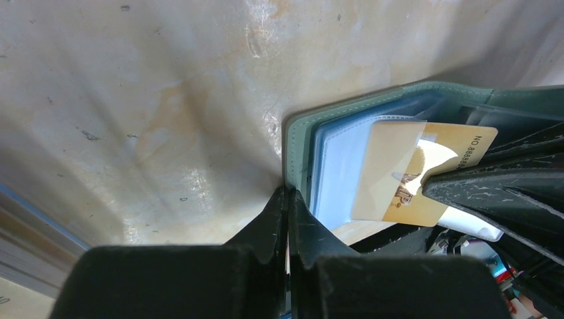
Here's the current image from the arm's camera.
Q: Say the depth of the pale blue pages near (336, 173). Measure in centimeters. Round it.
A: The pale blue pages near (336, 173) sits about 15 cm away.
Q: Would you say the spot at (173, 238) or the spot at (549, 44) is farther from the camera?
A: I think the spot at (549, 44).
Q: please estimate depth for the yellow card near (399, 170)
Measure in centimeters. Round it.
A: Approximately 16 cm.
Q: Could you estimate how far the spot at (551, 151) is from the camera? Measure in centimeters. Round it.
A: About 13 cm from the camera.
